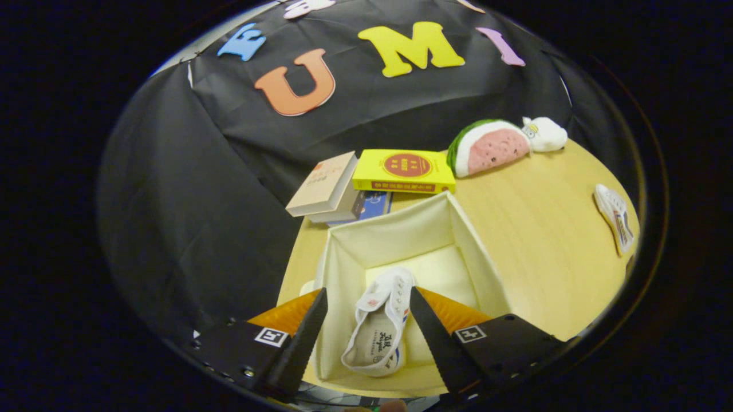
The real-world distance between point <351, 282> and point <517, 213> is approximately thirty-nine centimetres.
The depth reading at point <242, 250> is sixty-four centimetres.
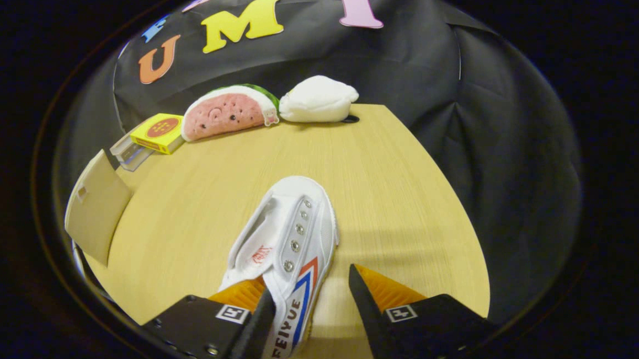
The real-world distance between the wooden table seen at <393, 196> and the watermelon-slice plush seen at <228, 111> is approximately forty-three centimetres.
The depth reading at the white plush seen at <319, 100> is thirty-six centimetres.
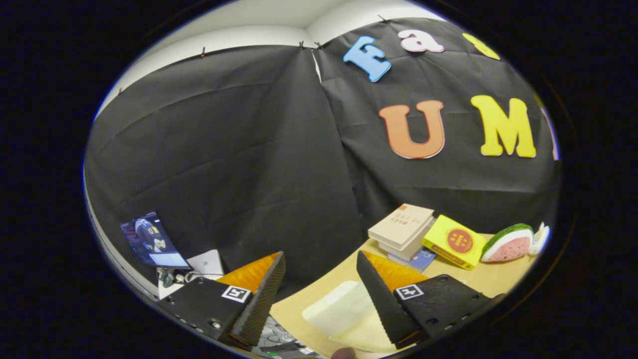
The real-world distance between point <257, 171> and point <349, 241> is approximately seventy-eight centimetres.
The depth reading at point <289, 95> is seventy-five centimetres.
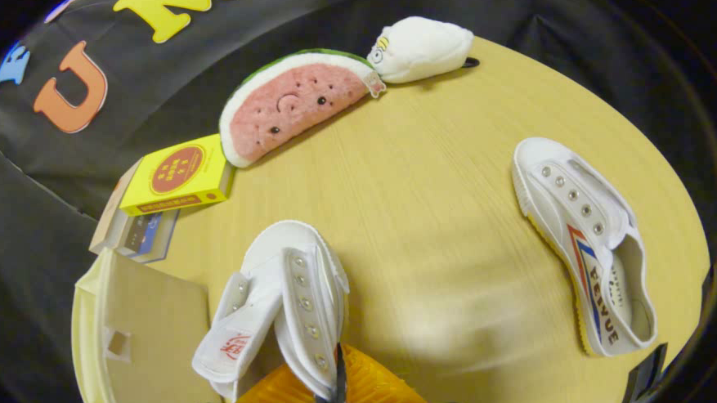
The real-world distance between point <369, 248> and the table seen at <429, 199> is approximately nine centimetres.
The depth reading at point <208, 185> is forty-one centimetres.
